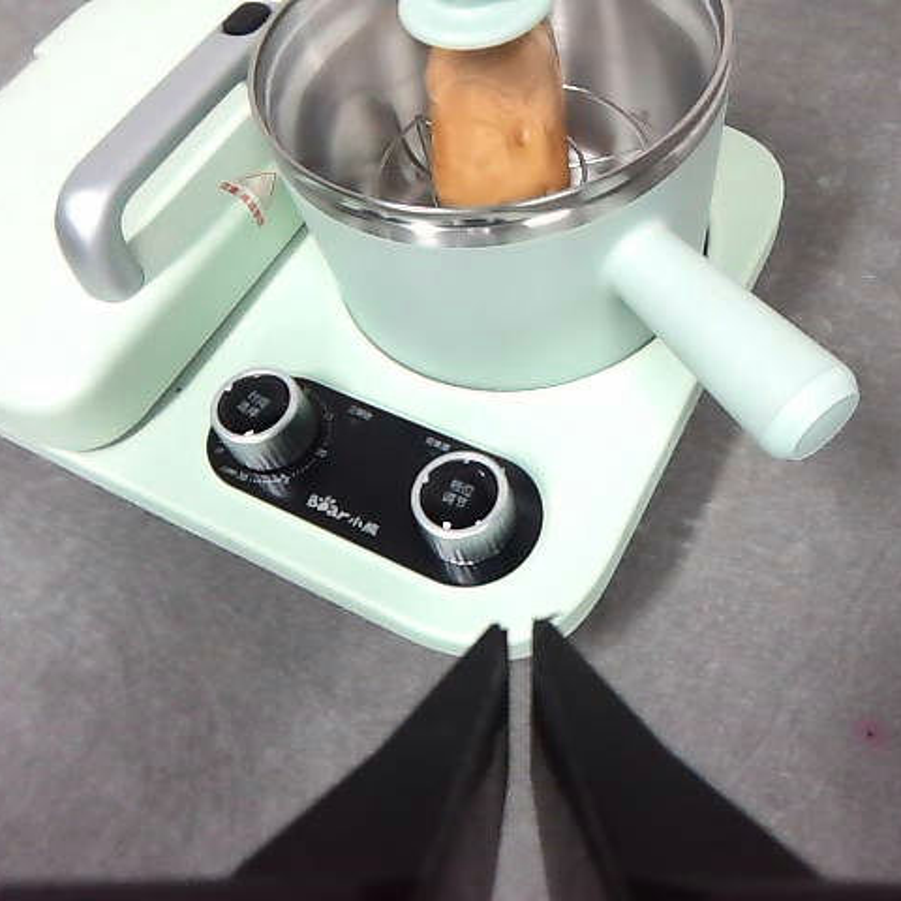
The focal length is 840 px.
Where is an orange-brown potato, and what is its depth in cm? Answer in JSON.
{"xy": [498, 126], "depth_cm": 27.3}
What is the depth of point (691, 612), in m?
0.33
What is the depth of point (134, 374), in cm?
31.6
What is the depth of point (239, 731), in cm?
32.3
